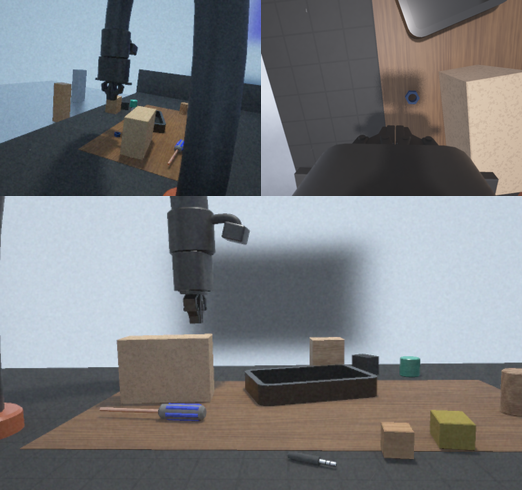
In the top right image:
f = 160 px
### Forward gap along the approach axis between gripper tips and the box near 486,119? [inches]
About 0.5 inches, forward only.

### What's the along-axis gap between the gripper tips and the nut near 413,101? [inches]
3.5 inches more.

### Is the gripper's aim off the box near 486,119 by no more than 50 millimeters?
no

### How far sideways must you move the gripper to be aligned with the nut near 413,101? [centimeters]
I'd say 2.3 centimeters right.

